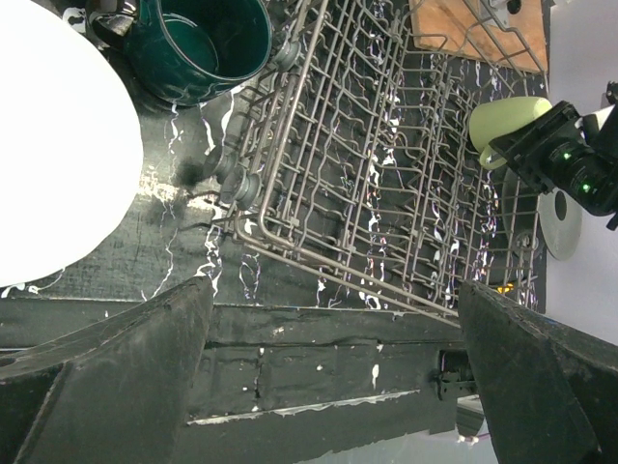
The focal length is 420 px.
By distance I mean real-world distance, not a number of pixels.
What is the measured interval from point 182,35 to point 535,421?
1.251 ft

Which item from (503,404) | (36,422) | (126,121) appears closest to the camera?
(36,422)

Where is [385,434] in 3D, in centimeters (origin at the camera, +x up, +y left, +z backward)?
(-25.2, -9.6, -51.0)

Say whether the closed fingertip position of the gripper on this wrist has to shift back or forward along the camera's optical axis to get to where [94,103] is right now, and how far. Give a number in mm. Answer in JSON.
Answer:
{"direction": "forward", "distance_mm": 153}

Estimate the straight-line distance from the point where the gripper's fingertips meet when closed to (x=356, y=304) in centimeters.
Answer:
35.3

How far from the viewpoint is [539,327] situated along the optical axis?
0.09 meters

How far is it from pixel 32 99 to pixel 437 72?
512 mm

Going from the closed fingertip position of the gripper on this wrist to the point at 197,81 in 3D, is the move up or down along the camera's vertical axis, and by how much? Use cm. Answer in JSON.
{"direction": "up", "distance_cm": 12.9}

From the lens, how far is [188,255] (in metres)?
0.37

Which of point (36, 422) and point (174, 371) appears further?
point (174, 371)

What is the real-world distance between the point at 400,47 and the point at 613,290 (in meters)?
0.59

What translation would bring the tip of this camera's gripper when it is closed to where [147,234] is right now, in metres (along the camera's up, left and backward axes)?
(0.017, 0.140, -0.202)

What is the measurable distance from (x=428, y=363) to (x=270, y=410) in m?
0.26

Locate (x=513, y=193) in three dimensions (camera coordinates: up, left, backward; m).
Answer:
(0.070, -0.374, -0.735)

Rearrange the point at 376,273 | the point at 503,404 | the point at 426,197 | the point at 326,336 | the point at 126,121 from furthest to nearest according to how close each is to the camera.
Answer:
1. the point at 426,197
2. the point at 376,273
3. the point at 326,336
4. the point at 126,121
5. the point at 503,404

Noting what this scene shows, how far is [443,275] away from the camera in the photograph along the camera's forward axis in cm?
59.6

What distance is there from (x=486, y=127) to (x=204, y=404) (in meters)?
0.54

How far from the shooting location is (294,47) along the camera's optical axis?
333 millimetres

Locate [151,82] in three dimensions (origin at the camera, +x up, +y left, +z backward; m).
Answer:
(0.118, 0.124, -0.339)

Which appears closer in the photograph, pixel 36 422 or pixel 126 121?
pixel 36 422

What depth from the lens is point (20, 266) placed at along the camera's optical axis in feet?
0.89

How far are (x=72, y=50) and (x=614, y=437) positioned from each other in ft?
1.13

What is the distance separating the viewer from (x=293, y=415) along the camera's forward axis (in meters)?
0.43

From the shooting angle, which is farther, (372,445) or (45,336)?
(372,445)

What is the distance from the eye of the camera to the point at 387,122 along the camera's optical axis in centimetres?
53.4

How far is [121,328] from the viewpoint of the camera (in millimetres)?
97

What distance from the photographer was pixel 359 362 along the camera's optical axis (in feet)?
1.62
